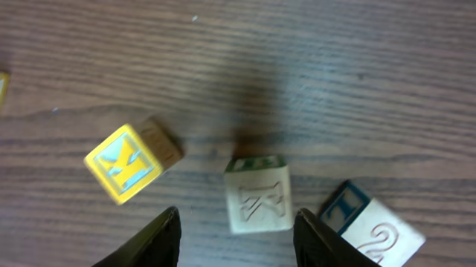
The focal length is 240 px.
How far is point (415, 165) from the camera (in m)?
0.131
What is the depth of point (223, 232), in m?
0.146
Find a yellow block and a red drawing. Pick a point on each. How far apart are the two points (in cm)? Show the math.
Yellow block: pixel (124, 166), depth: about 11.5 cm
Red drawing: pixel (265, 196), depth: about 11.0 cm
Difference across the image: about 6.8 cm
Depth difference = 11.5 - 11.0 = 0.5 cm
Total distance = sqrt(difference across the image^2 + depth difference^2) = sqrt(6.8^2 + 0.5^2) = 6.8 cm
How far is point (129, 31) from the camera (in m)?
0.139
